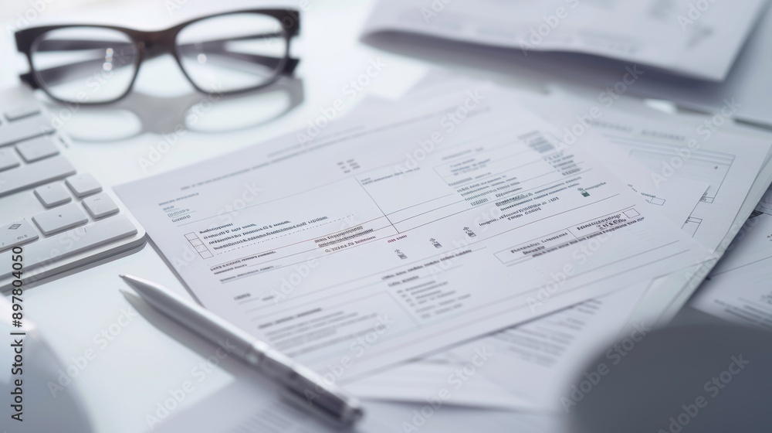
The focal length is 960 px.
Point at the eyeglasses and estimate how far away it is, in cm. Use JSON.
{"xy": [187, 42], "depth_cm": 54.5}
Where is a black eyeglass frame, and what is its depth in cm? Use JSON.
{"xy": [160, 46], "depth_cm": 51.5}
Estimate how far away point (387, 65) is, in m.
0.543
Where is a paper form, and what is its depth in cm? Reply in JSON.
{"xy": [404, 236], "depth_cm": 39.7}
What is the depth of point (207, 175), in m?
0.436
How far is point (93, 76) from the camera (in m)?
0.522
